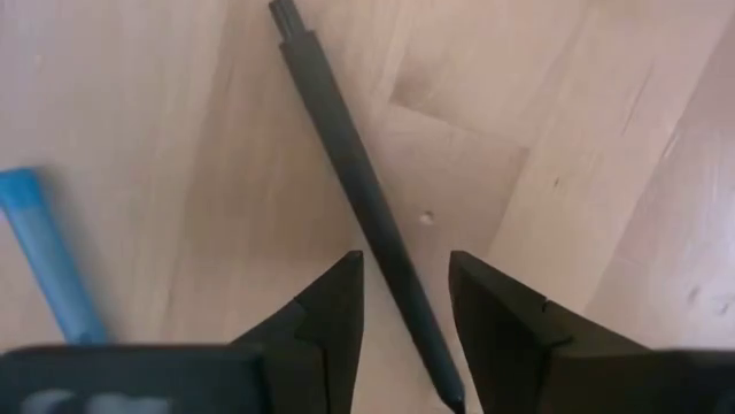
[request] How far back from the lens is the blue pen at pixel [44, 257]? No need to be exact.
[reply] about 4 inches
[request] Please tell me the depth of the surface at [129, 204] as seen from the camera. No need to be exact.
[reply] about 4 inches
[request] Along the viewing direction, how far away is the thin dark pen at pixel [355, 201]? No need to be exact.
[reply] about 4 inches
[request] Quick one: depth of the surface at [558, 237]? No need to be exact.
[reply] about 5 inches
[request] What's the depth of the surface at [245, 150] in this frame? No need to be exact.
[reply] about 4 inches
